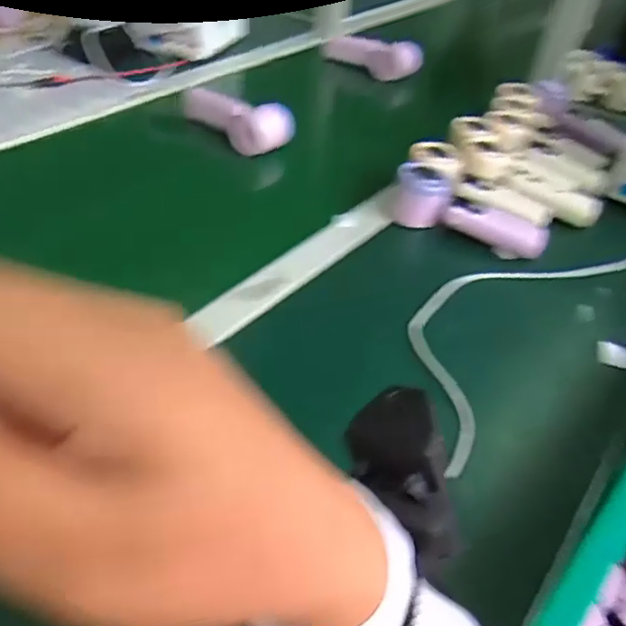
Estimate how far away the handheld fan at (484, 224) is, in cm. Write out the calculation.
Edges: (394, 190), (548, 236)
Actual span ≈ 18.0 cm
Span in pixels = √((548 − 394)² + (236 − 190)²) = 161 px
Focal length ≈ 580 px
Depth = focal length × actual span / span in pixels = 580 × 18.0 / 161 = 64.8 cm
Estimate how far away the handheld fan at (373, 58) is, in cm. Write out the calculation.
Edges: (323, 55), (423, 64)
Actual span ≈ 17.9 cm
Span in pixels = √((423 − 323)² + (64 − 55)²) = 100 px
Depth = focal length × actual span / span in pixels = 580 × 17.9 / 100 = 103.8 cm
